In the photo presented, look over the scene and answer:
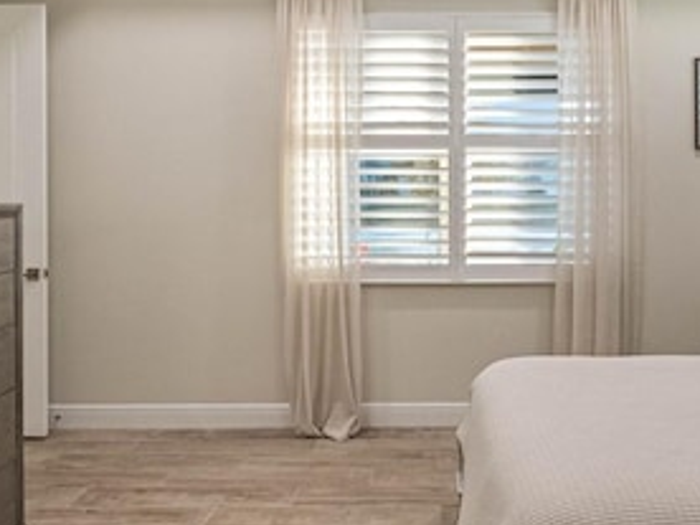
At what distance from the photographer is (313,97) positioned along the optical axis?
15.4ft

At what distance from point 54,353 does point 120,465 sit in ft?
2.90

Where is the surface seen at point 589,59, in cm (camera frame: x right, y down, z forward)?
(122, -103, 455)

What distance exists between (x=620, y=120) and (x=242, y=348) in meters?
2.29

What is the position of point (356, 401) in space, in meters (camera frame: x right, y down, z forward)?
(0.04, 0.70, 4.84)

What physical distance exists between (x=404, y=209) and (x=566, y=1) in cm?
136

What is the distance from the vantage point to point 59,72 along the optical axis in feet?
16.1

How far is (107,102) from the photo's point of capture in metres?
4.92

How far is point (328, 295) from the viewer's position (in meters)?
4.79

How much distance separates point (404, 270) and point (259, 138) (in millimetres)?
1025

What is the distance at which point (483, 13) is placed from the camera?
467 centimetres

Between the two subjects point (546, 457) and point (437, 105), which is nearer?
point (546, 457)

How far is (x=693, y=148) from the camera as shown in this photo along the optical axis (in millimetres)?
4675

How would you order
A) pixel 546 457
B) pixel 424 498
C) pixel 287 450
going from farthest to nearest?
1. pixel 287 450
2. pixel 424 498
3. pixel 546 457

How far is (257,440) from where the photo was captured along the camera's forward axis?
4838 mm

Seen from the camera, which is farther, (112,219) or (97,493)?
(112,219)

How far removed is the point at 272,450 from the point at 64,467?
95 centimetres

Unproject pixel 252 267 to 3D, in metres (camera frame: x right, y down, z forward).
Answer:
(-0.50, 0.02, 4.94)

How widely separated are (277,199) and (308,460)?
133 centimetres

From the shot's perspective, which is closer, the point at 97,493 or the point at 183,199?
the point at 97,493

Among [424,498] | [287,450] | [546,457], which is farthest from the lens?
[287,450]

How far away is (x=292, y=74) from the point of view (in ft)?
15.4

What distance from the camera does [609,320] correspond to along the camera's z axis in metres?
4.62
